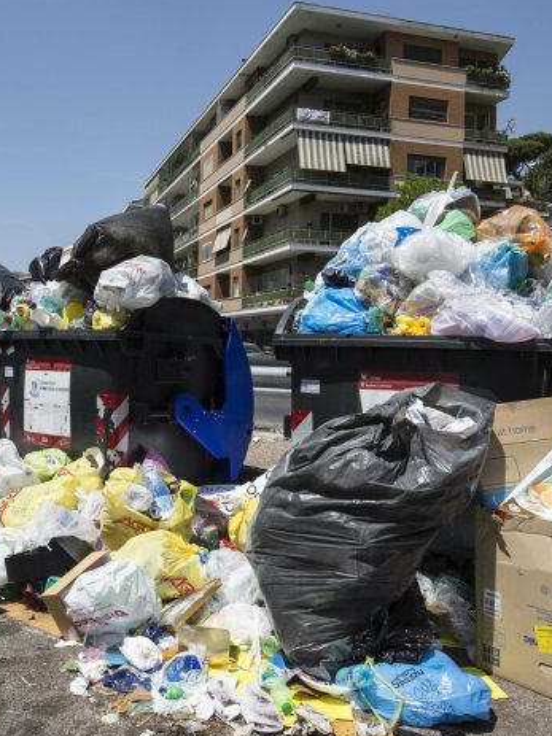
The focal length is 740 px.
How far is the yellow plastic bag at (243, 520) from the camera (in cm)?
363.5
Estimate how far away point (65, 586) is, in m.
3.027
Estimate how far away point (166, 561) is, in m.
3.152
